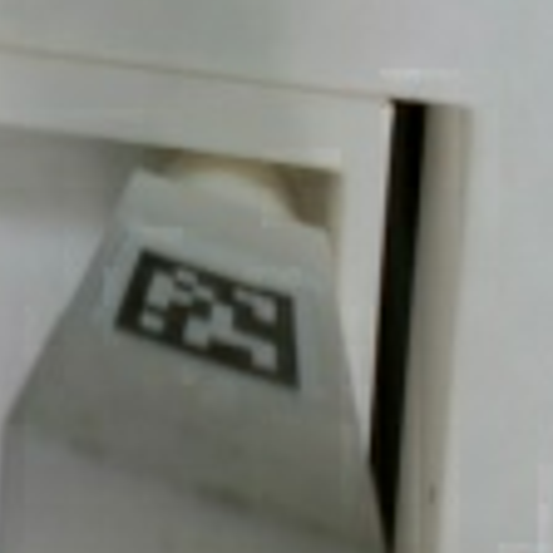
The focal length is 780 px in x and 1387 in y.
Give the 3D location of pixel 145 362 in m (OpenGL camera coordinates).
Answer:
(-0.013, -0.005, -0.077)

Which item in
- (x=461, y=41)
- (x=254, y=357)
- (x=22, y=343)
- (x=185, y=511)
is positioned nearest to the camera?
(x=185, y=511)

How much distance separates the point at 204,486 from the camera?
64 millimetres

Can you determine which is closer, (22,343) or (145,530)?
(145,530)

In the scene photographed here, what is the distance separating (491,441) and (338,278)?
29mm

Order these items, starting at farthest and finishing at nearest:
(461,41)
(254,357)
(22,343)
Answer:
(22,343) > (461,41) > (254,357)

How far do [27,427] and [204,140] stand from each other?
0.219 ft

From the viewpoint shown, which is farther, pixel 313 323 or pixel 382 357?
pixel 382 357

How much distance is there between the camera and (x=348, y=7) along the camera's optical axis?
0.122m

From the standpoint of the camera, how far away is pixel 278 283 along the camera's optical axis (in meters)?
0.105

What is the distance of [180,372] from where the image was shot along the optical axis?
78mm

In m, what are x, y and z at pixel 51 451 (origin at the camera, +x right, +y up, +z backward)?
(-0.018, -0.008, -0.061)

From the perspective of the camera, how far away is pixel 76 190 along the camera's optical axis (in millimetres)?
150

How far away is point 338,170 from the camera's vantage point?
12.6 centimetres

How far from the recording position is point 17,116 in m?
0.123

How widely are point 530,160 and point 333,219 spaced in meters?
0.031

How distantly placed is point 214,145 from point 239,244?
0.052 ft

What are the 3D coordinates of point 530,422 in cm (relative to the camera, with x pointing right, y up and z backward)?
(4.1, -1.3, -13.3)

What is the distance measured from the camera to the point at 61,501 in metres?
0.062

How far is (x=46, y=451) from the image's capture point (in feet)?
0.201

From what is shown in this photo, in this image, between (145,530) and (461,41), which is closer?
(145,530)

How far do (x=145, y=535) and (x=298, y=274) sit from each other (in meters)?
0.052

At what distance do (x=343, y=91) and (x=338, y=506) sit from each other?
6.4 centimetres
